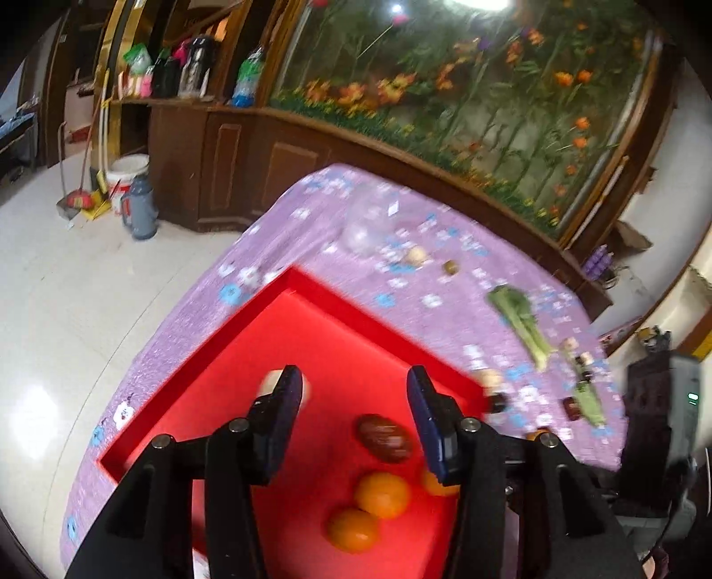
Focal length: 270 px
(1) What distance separates the spot at pixel (300, 262) from the spot at pixel (565, 406)? Measure in centimeters.
Solution: ~44 cm
(2) The spot at pixel (386, 354) and the spot at pixel (403, 298): how much farther off is the second one? Measure in centimeters.
Solution: ~8 cm
(3) How far does the spot at pixel (494, 216) lie from the point of view of this shot? Measure in centimeters.
Solution: ~122 cm
(4) the spot at pixel (392, 384) vs the spot at pixel (300, 262), which is further away
Solution: The spot at pixel (300, 262)
(5) What is the true 3D distance from the spot at pixel (392, 384) to the spot at pixel (403, 298)? Measure in centimeters.
Solution: ~13 cm
